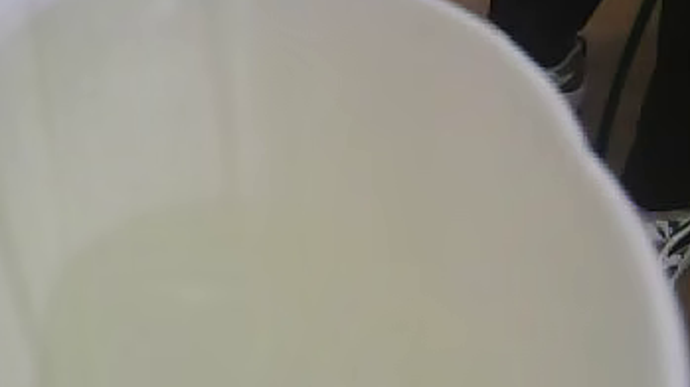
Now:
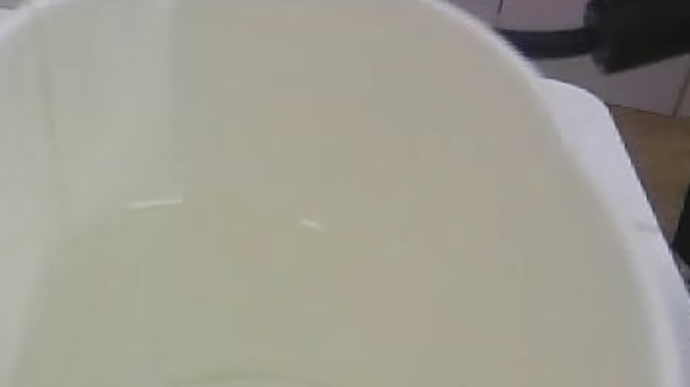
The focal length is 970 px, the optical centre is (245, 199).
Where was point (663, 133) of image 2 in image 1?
out of view
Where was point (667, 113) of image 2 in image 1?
out of view
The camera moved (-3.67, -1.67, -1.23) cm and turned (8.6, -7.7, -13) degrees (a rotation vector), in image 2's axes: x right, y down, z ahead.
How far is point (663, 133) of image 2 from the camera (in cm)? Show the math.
In image 1: out of view, so can't triangulate
Estimated depth: about 188.7 cm
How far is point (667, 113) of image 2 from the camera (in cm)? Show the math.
In image 1: out of view, so can't triangulate
Estimated depth: about 195.1 cm
